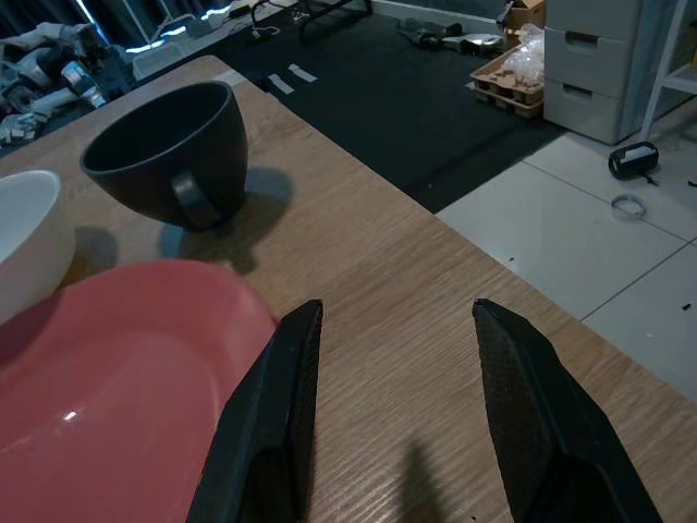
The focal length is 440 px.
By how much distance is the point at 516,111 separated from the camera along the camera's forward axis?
1459mm

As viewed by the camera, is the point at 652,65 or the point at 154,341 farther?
the point at 652,65

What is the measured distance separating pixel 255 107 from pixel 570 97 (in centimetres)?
116.1

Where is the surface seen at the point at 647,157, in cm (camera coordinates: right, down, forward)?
(72.7, -24.3, 108.5)

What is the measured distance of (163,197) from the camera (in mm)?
236

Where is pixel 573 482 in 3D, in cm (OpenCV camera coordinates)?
(3.3, 3.3, 6.5)

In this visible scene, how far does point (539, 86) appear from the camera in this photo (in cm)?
137.3

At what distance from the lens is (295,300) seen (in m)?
0.20

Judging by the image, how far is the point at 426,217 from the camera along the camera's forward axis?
21.8 centimetres

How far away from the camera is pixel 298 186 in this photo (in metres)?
0.27

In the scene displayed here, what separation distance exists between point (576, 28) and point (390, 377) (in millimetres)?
1284

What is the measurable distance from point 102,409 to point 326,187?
0.16 m

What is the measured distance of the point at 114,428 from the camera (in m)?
0.18

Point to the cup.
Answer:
(170, 147)

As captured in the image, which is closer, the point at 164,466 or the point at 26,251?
the point at 164,466

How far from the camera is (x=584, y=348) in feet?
0.48

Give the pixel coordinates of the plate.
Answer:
(110,371)

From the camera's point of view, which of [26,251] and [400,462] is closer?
[400,462]

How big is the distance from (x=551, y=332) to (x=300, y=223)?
14.1cm
